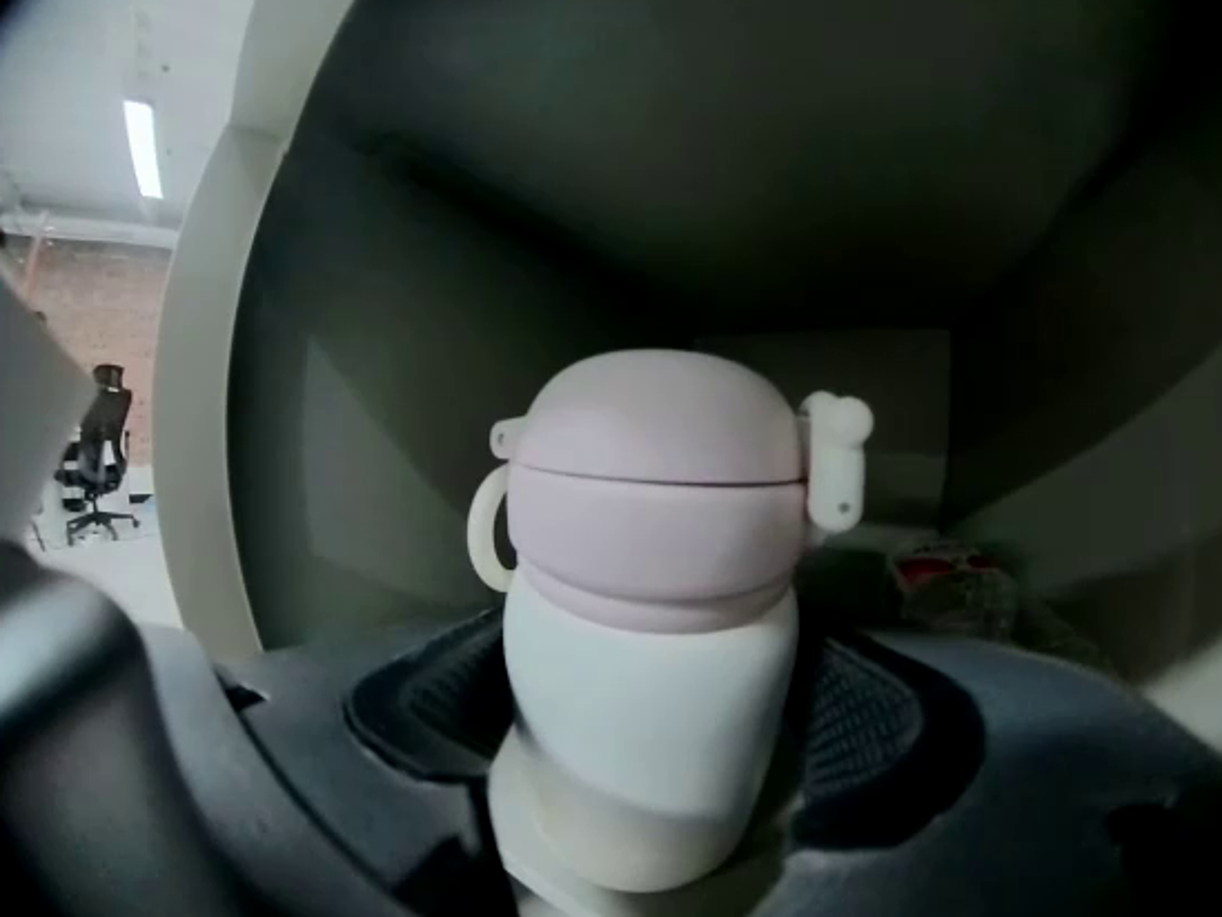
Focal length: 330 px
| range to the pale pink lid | 57 mm |
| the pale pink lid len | 54 mm |
